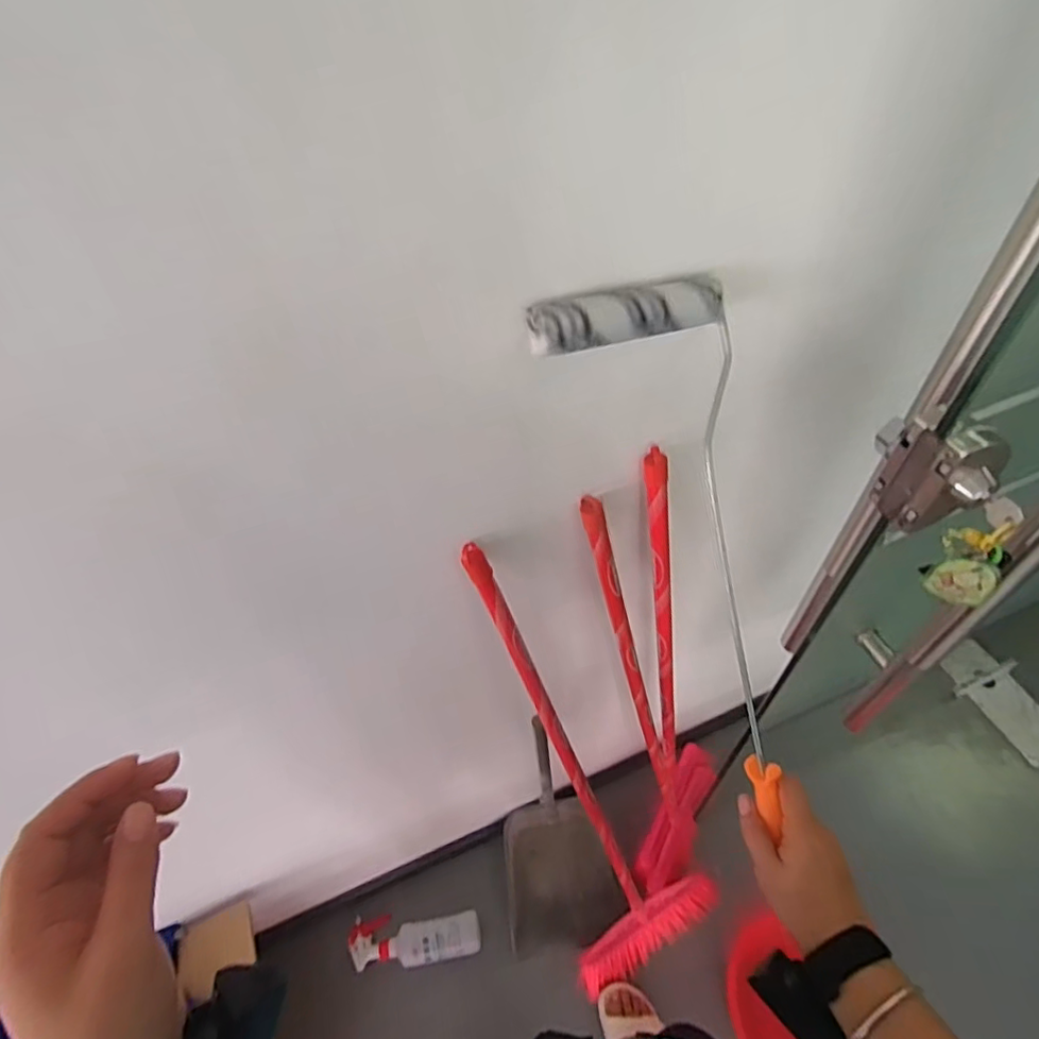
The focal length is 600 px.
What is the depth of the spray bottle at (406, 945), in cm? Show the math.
Opposite edges: (347, 946), (481, 935)
True span ≈ 27.8 cm
Span in pixels = √((481 - 347)² + (946 - 935)²) = 134 px
Depth = focal length · true span / span in pixels = 600 · 27.8 / 134 = 124.5 cm
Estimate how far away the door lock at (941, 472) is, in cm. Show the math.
Opposite edges: (878, 468), (1005, 467)
True span ≈ 10.0 cm
Span in pixels = √((1005 - 878)² + (468 - 467)²) = 127 px
Depth = focal length · true span / span in pixels = 600 · 10.0 / 127 = 47.2 cm
